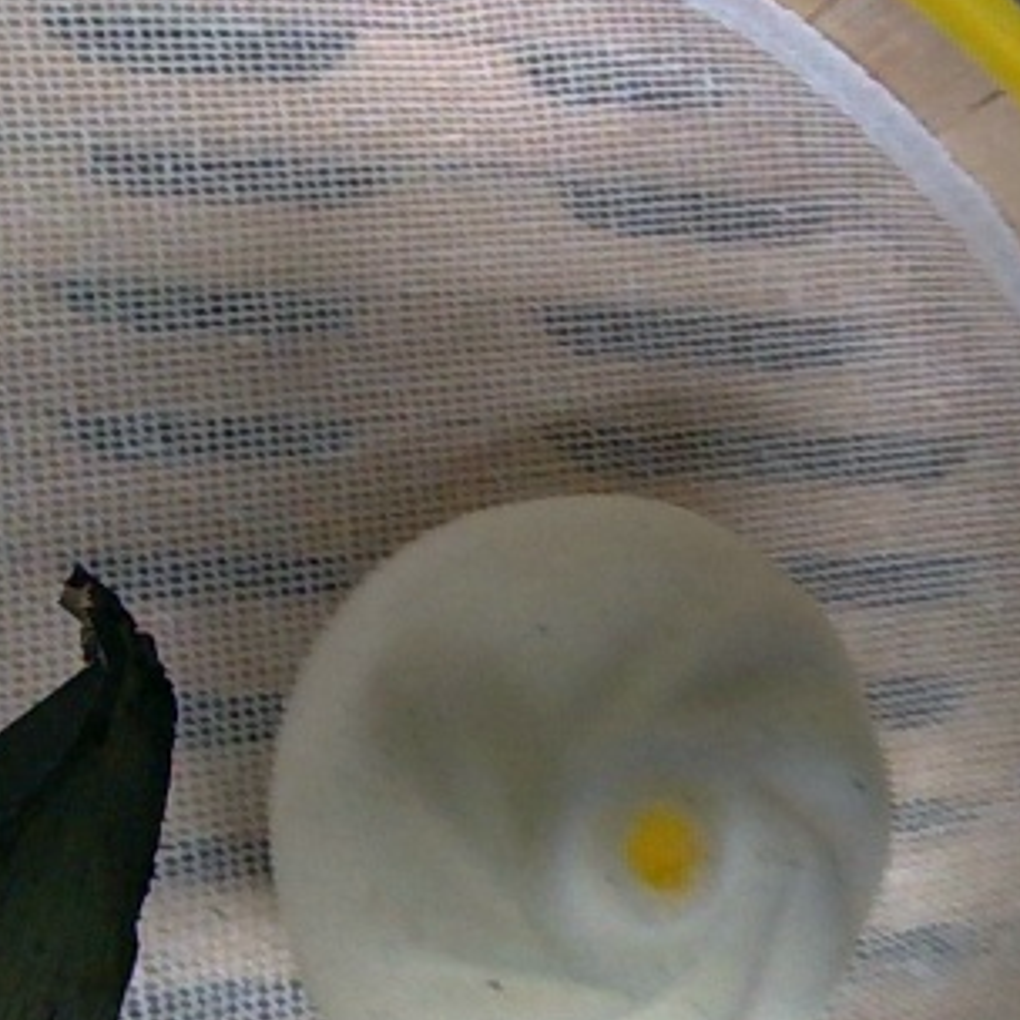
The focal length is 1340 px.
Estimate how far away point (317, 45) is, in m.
0.137
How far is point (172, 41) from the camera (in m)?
0.132
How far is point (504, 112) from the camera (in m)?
0.142
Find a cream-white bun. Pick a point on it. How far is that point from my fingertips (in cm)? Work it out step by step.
Where the fingertips would meet: at (716, 688), depth ≈ 10.2 cm
Cream-white bun: at (572, 823), depth ≈ 9.8 cm
Ahead = object depth - fingertip depth = 9.8 - 10.2 = -0.4 cm
Right of the fingertips ≈ -1.1 cm
Down from the fingertips ≈ 0.9 cm
Total distance = √(ahead² + right² + down²) = √((-0.4)² + (-1.1)² + 0.9²) = 1.5 cm
